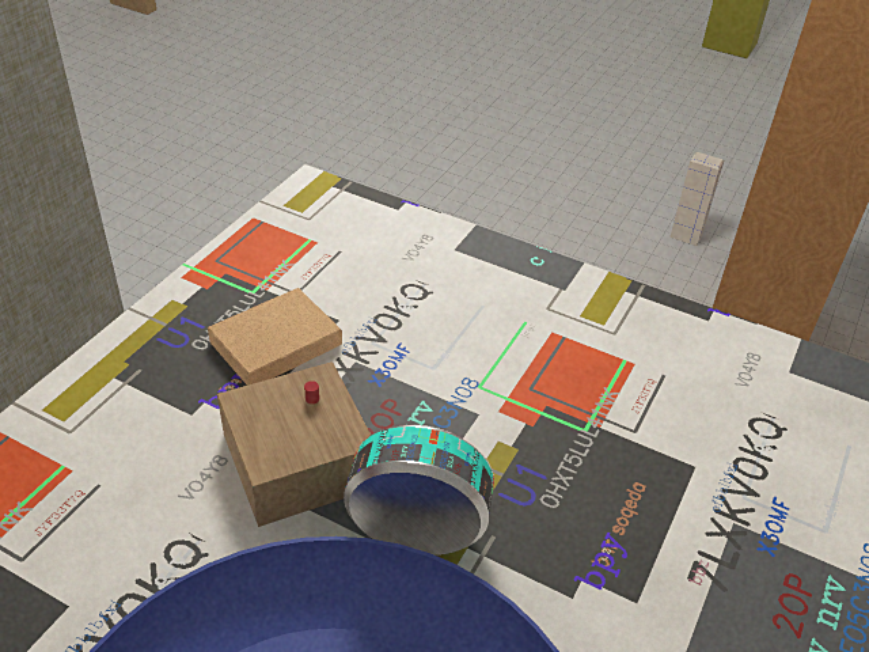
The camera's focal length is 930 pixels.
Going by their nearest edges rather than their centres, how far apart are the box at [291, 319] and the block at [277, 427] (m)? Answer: Around 0.03 metres
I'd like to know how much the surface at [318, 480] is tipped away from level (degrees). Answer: Around 90°
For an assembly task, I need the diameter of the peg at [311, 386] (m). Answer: Around 0.01 metres
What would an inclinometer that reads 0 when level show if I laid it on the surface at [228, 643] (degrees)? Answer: Around 19°
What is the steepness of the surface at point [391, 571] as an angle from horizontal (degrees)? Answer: Around 44°
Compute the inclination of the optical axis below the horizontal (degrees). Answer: Around 43°
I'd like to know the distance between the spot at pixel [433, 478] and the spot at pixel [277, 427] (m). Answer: Around 0.12 metres
